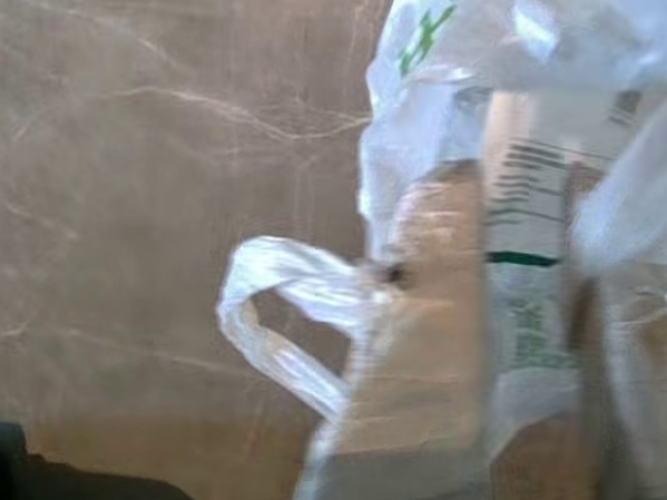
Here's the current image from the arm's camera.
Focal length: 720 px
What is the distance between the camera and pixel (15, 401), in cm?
57.8

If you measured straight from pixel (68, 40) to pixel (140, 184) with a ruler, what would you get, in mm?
101

